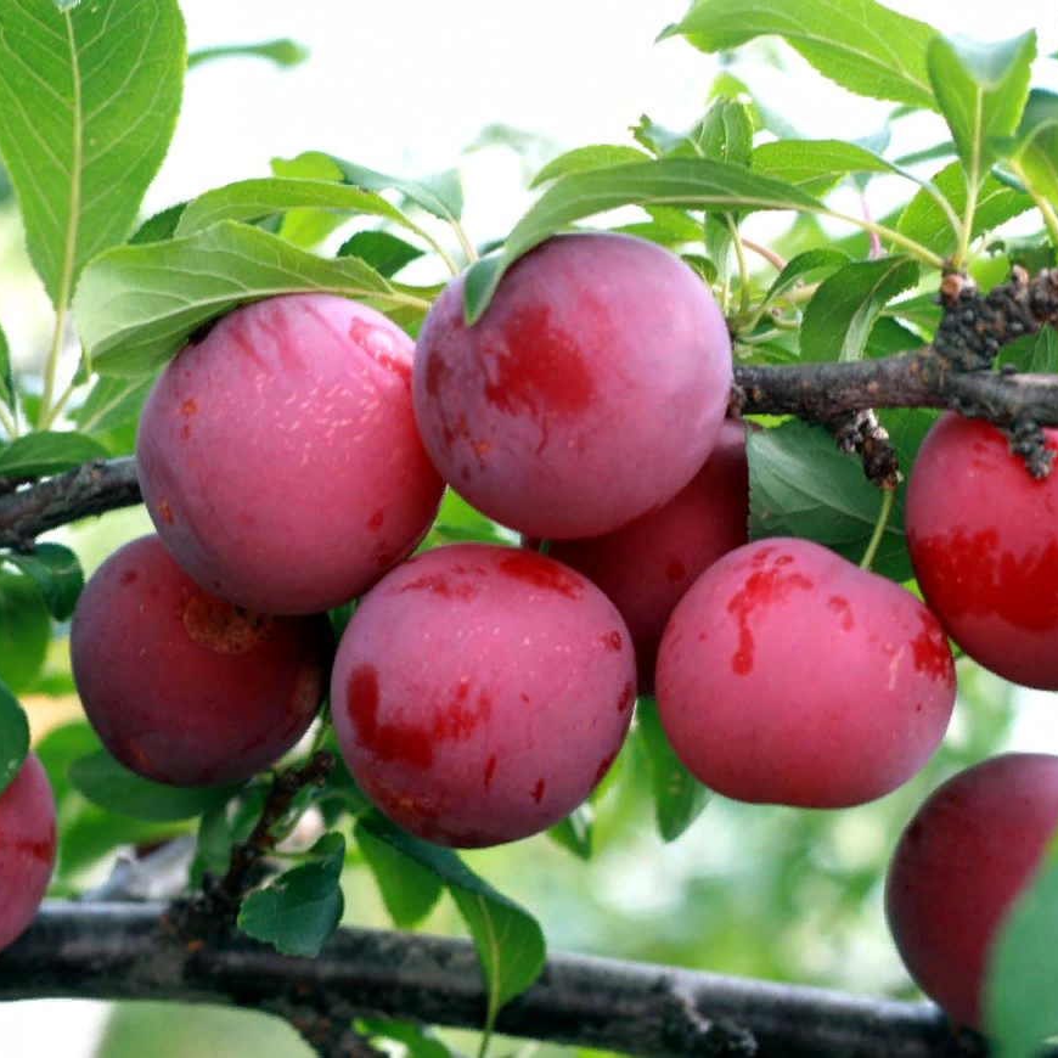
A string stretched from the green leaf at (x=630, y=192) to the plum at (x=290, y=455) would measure 6.1 centimeters.
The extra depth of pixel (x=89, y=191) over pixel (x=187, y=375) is 8.1 centimeters.
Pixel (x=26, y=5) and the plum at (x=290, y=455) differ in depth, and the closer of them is the plum at (x=290, y=455).
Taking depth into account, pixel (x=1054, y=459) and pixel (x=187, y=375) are 12.3 centimeters apart.
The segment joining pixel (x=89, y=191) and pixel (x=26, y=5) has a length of 4.3 centimeters.
